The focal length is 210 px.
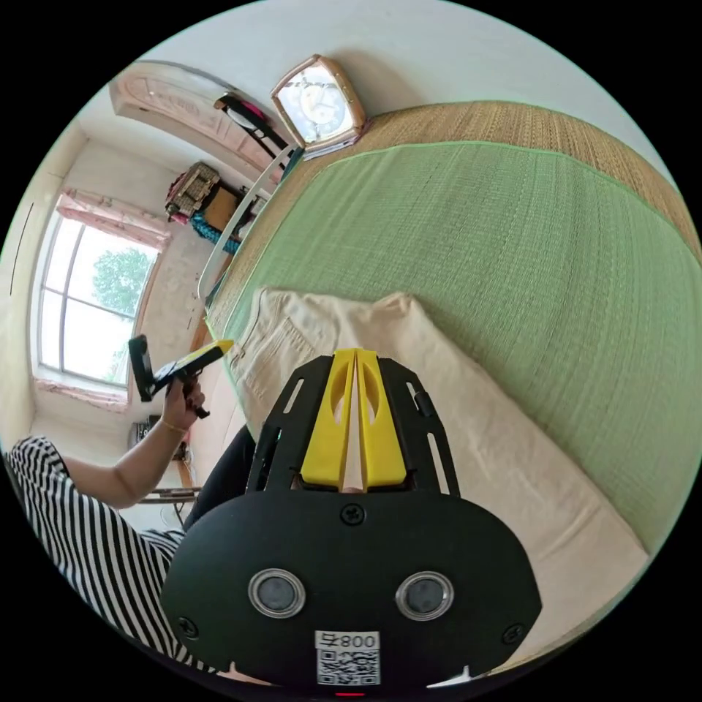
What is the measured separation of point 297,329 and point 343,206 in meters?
0.320

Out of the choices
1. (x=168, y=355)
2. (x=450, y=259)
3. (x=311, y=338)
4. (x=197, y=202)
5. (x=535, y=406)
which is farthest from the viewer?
(x=168, y=355)

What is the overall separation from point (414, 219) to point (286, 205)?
59.1cm

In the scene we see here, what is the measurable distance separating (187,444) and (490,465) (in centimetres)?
406.2

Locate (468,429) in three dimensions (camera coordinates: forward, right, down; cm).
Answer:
(19.5, 12.4, 7.9)

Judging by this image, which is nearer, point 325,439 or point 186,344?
point 325,439

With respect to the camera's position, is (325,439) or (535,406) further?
(535,406)

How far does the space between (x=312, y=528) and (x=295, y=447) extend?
0.098 feet

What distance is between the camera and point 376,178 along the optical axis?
376 millimetres

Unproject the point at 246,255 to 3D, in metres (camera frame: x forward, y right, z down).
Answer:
(0.707, -0.433, -0.404)

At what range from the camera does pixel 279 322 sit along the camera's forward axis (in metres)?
0.426

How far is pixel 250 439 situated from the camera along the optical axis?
41.5 cm

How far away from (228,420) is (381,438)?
2.282m

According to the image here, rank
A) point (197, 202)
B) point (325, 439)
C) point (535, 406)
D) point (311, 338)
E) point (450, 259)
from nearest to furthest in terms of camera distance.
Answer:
point (325, 439) < point (535, 406) < point (450, 259) < point (311, 338) < point (197, 202)

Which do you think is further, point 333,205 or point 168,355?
point 168,355

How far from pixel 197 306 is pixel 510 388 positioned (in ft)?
11.664

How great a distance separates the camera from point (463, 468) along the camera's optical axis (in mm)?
190

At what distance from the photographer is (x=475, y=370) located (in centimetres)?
19.8

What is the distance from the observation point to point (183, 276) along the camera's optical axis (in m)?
2.235

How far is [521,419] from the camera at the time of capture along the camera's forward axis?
0.540ft

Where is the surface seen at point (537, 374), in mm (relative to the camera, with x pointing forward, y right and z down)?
(170, 198, 19)

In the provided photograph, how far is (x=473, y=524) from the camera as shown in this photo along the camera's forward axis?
0.130 feet

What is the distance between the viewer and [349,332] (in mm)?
296
